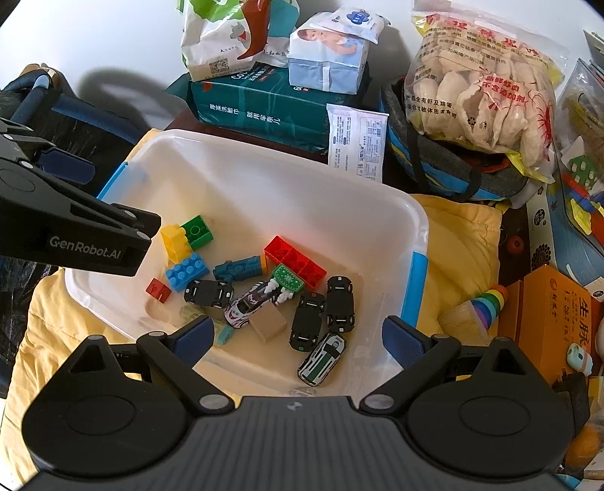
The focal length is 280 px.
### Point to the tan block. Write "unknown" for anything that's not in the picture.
(x=269, y=324)

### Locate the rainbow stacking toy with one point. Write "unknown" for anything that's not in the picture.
(x=489, y=306)

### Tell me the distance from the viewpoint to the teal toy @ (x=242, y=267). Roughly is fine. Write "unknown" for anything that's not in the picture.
The teal toy @ (x=242, y=267) sits about 317 mm away.

